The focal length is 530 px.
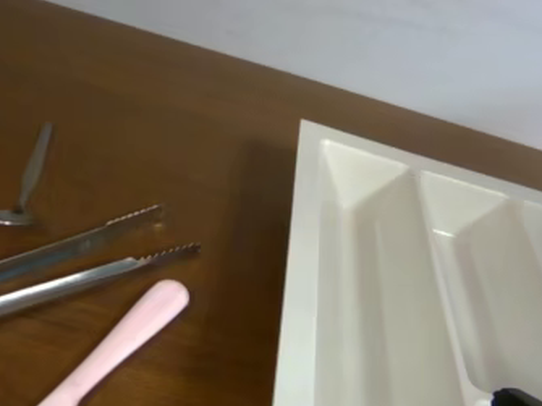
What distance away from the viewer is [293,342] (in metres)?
0.232

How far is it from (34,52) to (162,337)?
33.4 centimetres

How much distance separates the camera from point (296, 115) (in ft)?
1.742

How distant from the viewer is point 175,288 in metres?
0.298

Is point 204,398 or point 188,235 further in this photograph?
point 188,235

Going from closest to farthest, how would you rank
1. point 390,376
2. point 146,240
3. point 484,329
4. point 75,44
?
1. point 390,376
2. point 146,240
3. point 484,329
4. point 75,44

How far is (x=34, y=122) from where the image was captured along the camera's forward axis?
397 millimetres

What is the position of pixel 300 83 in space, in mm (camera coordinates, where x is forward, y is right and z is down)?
(593, 31, -132)

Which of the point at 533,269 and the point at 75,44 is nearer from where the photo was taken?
the point at 533,269

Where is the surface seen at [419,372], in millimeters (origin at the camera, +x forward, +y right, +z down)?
(277, 78, 90)

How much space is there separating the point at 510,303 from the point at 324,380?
6.01 inches

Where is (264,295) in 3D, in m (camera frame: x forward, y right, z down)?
(0.327, -0.004, 0.058)

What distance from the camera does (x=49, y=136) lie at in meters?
0.390

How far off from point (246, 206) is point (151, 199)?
71 millimetres

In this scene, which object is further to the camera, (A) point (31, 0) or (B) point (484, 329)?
(A) point (31, 0)

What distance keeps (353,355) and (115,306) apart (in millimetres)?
141

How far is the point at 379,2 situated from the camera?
55.9 cm

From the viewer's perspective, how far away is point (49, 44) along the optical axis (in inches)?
19.70

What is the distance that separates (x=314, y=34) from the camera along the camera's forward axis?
1.914 ft

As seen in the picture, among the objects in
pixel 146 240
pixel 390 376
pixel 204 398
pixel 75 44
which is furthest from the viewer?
pixel 75 44

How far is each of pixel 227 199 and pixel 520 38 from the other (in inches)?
15.00

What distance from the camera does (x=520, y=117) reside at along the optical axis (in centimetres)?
61.9

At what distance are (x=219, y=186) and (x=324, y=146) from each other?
84 mm
